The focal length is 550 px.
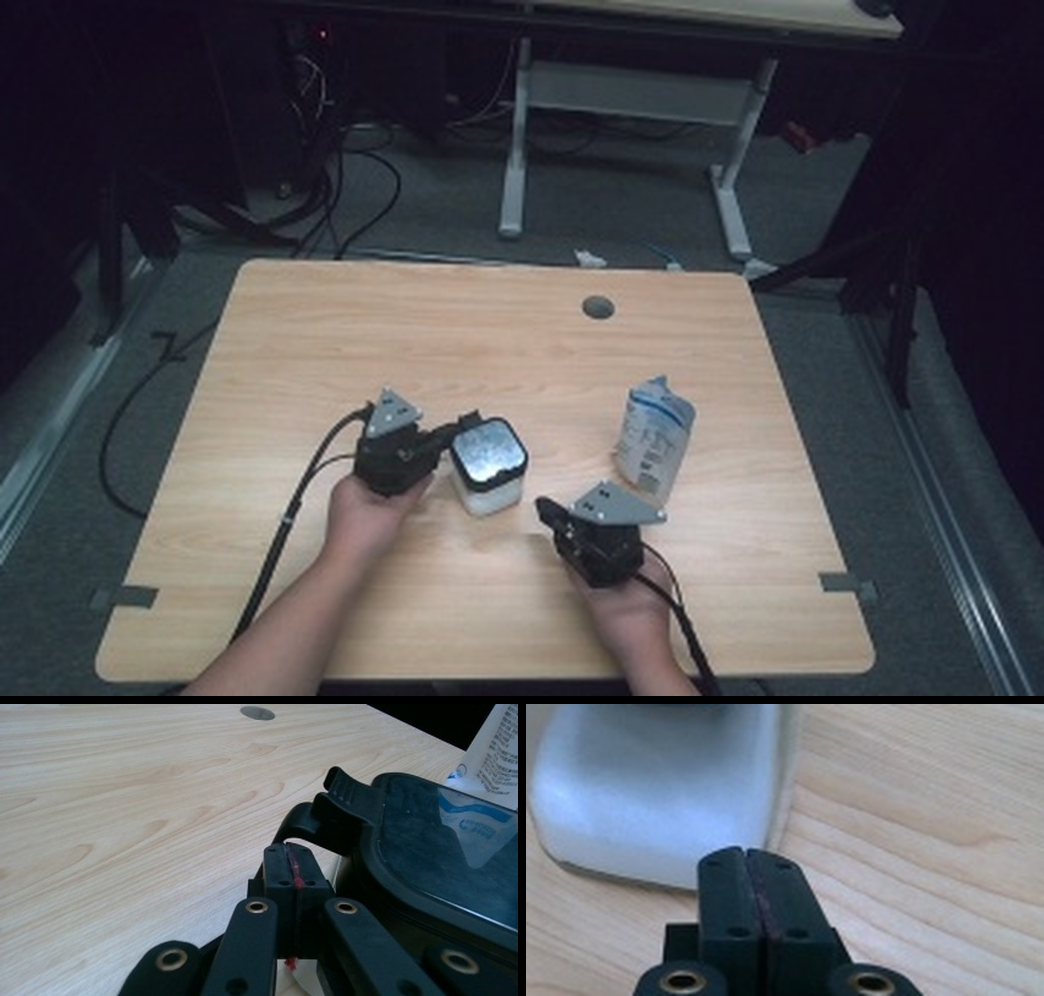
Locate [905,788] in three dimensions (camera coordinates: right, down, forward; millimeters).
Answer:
(40, -20, 196)

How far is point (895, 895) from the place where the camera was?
0.16m

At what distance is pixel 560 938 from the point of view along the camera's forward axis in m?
0.14

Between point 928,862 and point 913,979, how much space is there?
4.2 cm

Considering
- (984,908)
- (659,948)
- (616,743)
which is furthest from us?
(984,908)

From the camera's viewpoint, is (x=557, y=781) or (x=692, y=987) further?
(x=557, y=781)

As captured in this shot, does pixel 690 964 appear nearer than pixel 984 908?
Yes

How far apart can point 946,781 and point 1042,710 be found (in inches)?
2.57

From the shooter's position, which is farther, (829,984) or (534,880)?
(534,880)

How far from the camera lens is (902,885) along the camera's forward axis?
6.49 inches

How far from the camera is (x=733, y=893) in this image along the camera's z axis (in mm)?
92

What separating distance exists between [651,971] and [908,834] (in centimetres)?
12.2

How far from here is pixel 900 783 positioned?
197 mm

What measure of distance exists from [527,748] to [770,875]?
6.8 centimetres

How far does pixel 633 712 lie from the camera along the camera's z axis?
0.11 m

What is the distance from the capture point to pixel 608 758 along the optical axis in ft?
0.40

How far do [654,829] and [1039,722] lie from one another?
0.539ft

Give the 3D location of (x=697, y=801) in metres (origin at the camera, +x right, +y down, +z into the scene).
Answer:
(-0.021, -0.011, 0.130)

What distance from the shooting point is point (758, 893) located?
3.74 inches

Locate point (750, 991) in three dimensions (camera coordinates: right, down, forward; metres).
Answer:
(-0.005, 0.021, 0.080)

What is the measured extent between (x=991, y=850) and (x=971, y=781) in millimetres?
33

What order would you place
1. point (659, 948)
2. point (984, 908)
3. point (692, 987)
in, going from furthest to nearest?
point (984, 908) > point (659, 948) > point (692, 987)

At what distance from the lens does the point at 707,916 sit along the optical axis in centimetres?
8.4
